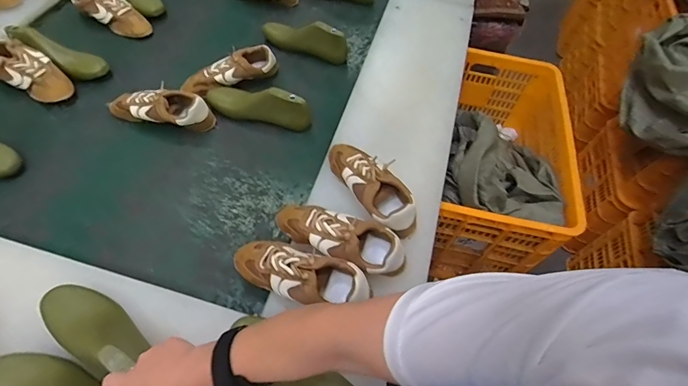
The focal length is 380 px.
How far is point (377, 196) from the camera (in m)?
0.665
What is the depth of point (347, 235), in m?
0.606
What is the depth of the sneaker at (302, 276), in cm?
60.4
